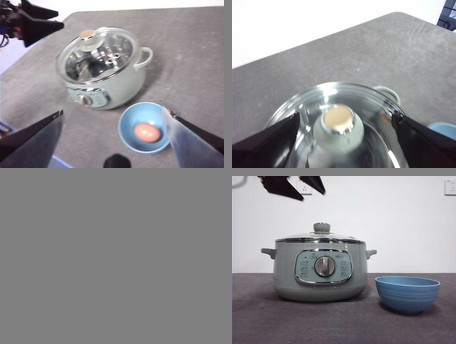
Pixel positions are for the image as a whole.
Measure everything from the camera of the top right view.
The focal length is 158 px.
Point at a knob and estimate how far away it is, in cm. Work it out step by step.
Position in the image: (338, 128)
Opposite edges: (323, 113), (355, 148)
Size in the image = √((355 − 323)² + (148 − 113)²) = 47 px
True size ≈ 6.2 cm
Depth = focal length × true size / size in the image = 158 × 6.2 / 47 = 20.8 cm
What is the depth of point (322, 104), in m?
0.319
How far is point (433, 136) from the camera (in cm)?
8.8
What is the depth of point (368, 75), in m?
0.549
